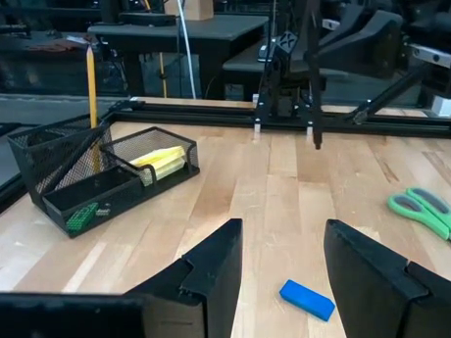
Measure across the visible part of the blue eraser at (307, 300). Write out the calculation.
Actual size ≈ 5.2 cm
Endpoints: (281, 287), (333, 313)
Apparent size = √((333 − 281)² + (313 − 287)²) = 58 px
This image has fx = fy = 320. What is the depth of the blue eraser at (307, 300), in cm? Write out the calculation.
Depth = focal length × actual size / apparent size = 320 × 5.2 / 58 = 28.7 cm
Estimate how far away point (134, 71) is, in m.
2.341
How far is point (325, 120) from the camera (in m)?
0.654
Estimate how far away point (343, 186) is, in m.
0.476
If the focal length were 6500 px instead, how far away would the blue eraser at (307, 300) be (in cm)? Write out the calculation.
Depth = focal length × actual size / apparent size = 6500 × 5.2 / 58 = 582.8 cm
